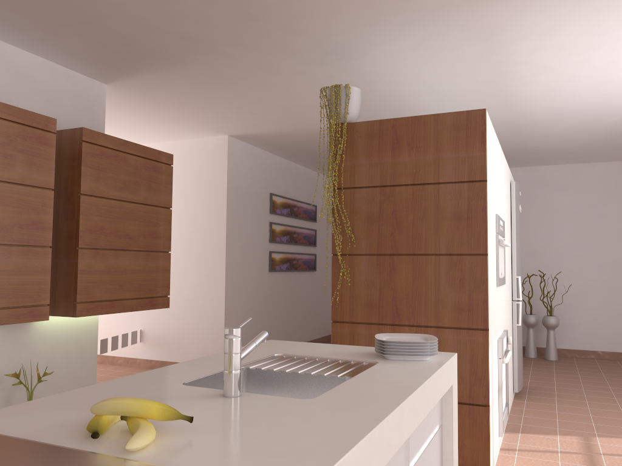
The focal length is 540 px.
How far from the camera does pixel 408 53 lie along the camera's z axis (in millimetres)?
3453

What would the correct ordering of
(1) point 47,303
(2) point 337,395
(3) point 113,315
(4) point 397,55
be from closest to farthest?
1. (2) point 337,395
2. (1) point 47,303
3. (4) point 397,55
4. (3) point 113,315

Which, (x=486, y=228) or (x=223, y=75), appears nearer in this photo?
(x=486, y=228)

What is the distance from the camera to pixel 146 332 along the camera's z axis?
5.92 metres

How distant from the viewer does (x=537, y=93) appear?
422cm

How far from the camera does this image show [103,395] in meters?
1.36

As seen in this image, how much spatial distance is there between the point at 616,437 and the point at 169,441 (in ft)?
11.9

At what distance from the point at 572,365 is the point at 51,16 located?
6.22 m

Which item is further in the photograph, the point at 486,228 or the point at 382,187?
the point at 382,187

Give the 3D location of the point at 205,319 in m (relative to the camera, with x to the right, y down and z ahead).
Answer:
(-1.10, 0.90, 5.62)

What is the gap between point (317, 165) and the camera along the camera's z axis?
7326 mm

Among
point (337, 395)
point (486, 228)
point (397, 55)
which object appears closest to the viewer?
point (337, 395)

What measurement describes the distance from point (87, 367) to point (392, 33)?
308 cm

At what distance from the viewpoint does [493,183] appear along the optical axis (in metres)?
3.28

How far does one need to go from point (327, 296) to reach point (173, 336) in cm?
292

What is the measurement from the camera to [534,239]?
717 cm

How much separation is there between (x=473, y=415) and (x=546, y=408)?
186 cm

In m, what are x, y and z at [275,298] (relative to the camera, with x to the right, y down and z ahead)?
(-0.43, 0.80, 6.57)

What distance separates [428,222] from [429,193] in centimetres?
16

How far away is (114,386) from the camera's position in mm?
1462

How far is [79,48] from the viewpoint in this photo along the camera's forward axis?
11.2ft

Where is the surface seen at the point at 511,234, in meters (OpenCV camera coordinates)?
(1.76, 0.01, 4.73)
